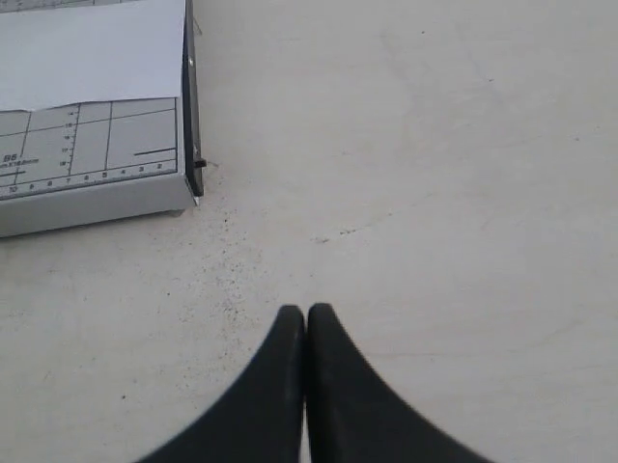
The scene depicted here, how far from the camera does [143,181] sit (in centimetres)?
26.8

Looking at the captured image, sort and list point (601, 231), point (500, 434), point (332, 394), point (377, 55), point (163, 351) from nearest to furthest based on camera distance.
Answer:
point (332, 394) < point (500, 434) < point (163, 351) < point (601, 231) < point (377, 55)

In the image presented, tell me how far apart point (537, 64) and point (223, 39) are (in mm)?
242

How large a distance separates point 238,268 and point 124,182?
80 millimetres

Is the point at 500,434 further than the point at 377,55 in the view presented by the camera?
No

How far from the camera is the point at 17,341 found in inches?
10.24

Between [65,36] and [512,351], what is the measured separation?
13.87 inches

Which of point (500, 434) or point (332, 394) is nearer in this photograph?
point (332, 394)

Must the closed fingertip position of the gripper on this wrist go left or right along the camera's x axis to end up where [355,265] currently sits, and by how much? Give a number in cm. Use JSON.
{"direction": "right", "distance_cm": 2.8}

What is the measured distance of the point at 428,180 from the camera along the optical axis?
0.30m

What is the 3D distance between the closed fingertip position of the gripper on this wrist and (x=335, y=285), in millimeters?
146

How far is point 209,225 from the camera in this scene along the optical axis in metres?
0.29

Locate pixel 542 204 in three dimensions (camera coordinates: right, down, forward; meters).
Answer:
(0.139, -0.004, 0.286)

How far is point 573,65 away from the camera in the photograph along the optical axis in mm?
349

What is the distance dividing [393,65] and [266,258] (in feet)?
0.60

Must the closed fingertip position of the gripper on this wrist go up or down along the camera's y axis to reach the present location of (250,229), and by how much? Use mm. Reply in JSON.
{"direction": "up", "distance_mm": 21}

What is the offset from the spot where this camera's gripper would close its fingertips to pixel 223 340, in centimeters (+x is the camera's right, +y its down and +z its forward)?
(-4.4, 3.7, 13.2)

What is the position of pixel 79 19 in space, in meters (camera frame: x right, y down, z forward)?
(-0.167, -0.141, 0.352)

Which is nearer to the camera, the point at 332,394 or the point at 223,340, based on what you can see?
the point at 332,394

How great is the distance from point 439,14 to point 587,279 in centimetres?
24.0

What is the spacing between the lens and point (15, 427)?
23.5 cm

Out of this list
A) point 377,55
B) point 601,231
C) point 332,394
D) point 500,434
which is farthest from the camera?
point 377,55

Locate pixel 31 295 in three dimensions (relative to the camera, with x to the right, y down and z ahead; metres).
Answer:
(-0.158, 0.048, 0.275)

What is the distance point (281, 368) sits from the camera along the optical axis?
8.5 centimetres

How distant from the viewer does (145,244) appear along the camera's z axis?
289mm

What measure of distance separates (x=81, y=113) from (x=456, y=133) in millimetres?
242

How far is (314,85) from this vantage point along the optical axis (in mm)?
355
